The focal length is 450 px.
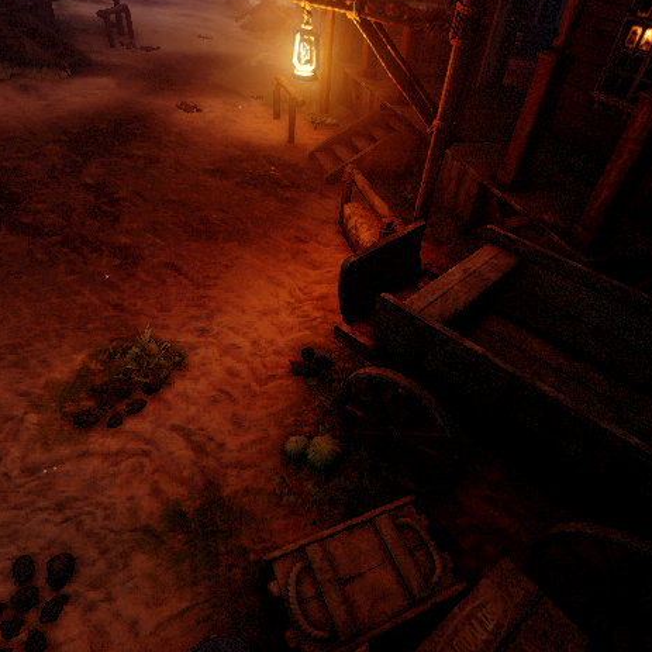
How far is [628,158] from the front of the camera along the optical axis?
4.54m

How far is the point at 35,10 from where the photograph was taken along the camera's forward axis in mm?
13483

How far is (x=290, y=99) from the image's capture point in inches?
362

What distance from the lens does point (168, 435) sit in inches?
157

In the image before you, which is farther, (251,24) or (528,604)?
(251,24)

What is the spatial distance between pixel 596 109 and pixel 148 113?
9.05 meters

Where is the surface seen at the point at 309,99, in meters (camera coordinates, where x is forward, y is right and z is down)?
(11.98, -0.40, -5.89)

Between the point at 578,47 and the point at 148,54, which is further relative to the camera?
the point at 148,54

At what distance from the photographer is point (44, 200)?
6944 millimetres

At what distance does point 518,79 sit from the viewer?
12680 millimetres

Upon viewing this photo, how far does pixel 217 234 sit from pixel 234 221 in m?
0.45

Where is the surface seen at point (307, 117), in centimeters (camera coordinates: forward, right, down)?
(1118, -41, -506)

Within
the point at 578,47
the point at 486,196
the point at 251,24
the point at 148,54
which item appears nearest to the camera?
the point at 486,196

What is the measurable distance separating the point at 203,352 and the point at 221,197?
3632 millimetres

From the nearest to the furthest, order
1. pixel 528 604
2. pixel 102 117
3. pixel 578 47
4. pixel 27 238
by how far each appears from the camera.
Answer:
pixel 528 604 < pixel 27 238 < pixel 578 47 < pixel 102 117

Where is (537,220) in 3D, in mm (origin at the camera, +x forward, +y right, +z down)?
(5671, 2738, -1358)

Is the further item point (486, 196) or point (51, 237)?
point (486, 196)

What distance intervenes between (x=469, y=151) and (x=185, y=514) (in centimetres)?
684

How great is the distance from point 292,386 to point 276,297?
1.45 metres

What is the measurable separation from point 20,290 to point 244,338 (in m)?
2.60

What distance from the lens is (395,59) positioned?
402cm

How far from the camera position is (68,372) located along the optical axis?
447 cm

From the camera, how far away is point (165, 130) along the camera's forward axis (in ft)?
31.5
